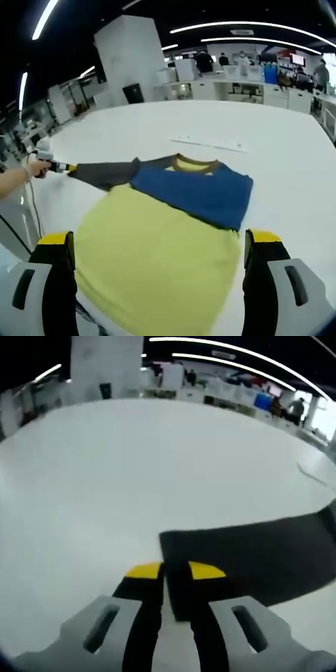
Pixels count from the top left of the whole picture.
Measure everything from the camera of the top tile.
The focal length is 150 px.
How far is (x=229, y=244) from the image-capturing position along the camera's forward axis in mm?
221

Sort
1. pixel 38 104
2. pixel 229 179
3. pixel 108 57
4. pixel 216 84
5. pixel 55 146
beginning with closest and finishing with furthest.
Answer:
pixel 229 179 → pixel 55 146 → pixel 216 84 → pixel 108 57 → pixel 38 104

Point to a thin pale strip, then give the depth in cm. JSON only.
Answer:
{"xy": [210, 143], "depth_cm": 50.1}

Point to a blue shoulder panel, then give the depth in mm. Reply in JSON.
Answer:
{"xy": [199, 189], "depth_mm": 340}

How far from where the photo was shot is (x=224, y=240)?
231mm

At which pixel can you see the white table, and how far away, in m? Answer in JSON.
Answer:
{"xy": [273, 133], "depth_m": 0.482}

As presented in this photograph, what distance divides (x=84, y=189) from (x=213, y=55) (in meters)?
6.896

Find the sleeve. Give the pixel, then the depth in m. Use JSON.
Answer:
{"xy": [105, 173], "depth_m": 0.481}

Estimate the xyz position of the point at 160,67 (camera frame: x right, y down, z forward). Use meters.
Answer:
(-0.133, -2.332, 2.870)

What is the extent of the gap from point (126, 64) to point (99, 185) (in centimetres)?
296.4

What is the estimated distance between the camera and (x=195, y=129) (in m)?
0.611

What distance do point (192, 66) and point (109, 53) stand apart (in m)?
1.903

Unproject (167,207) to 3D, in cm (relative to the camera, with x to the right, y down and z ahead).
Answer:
(0.0, 8.8, 32.1)

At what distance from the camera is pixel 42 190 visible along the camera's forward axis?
48.4 centimetres

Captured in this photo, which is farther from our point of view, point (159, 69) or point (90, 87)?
point (90, 87)

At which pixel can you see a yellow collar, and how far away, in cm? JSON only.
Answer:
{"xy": [192, 164], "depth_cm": 42.0}

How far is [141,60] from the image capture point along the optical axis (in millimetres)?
2453

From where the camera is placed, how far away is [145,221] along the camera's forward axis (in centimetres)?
30.1

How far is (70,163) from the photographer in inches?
24.29

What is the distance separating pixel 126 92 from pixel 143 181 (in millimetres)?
2611

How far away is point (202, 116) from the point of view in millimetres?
719
